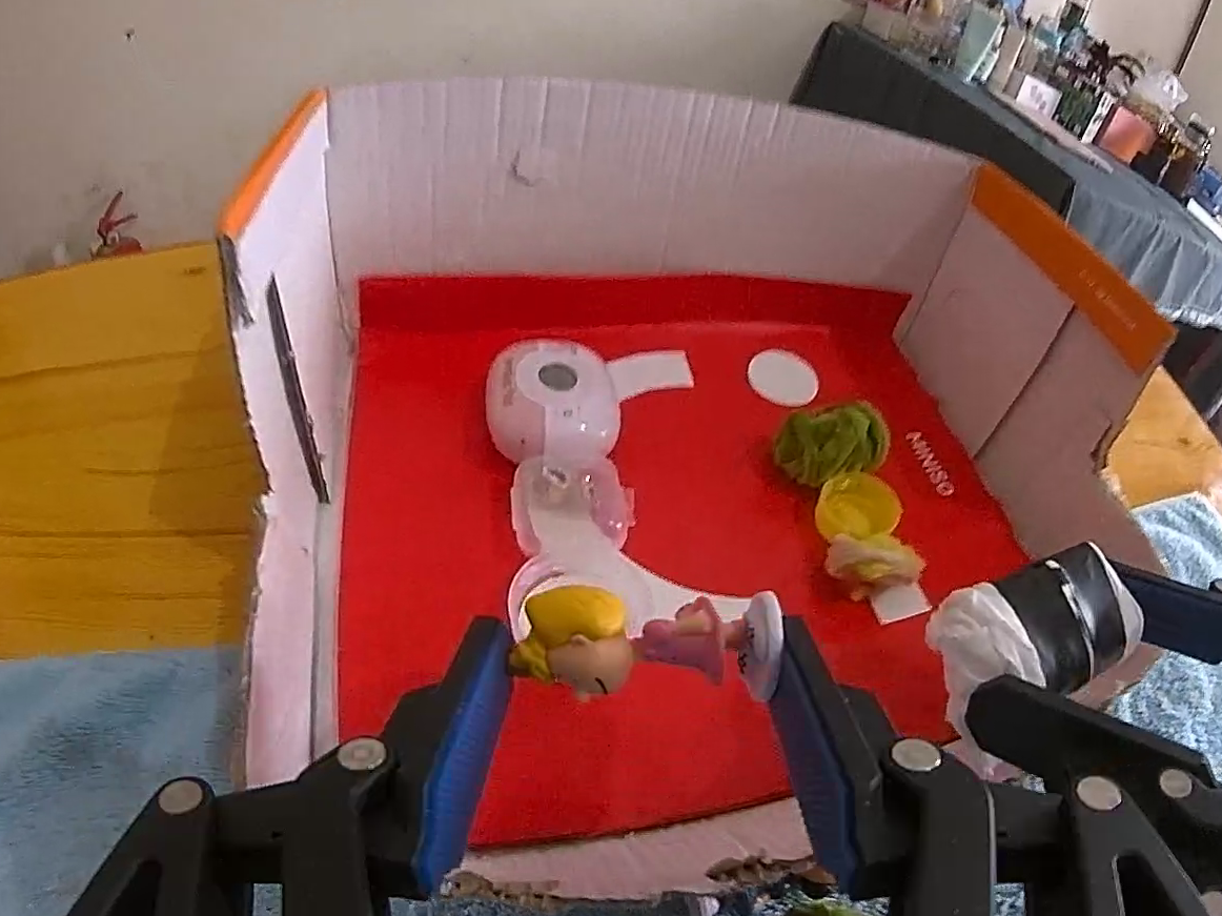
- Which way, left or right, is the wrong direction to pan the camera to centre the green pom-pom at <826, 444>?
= left
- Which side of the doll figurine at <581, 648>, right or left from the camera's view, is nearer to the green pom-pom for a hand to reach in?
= right
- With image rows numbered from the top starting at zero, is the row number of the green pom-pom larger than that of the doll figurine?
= no
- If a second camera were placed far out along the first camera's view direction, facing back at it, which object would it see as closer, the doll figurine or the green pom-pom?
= the green pom-pom
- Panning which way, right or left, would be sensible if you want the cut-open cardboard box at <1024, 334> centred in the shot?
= right
